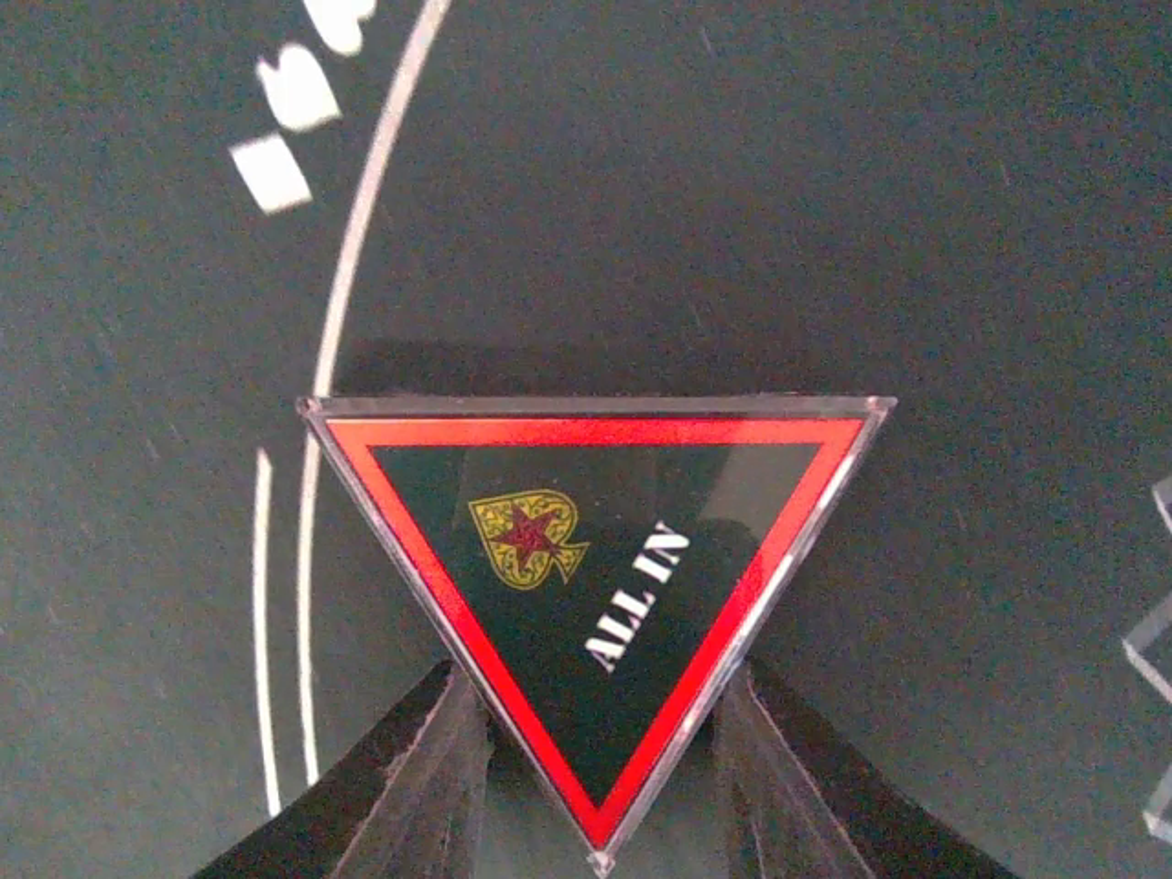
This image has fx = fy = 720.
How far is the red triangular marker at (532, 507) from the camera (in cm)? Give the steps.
Actual size ≈ 5.4 cm
Edge pixels: (350, 397), (751, 640)
Apparent size = √((751 - 350)² + (640 - 397)²) = 469 px
Distance from the camera = focal length · actual size / apparent size = 720 · 5.4 / 469 = 8.3 cm
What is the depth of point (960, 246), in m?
0.090
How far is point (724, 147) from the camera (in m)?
0.088
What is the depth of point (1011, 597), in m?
0.095
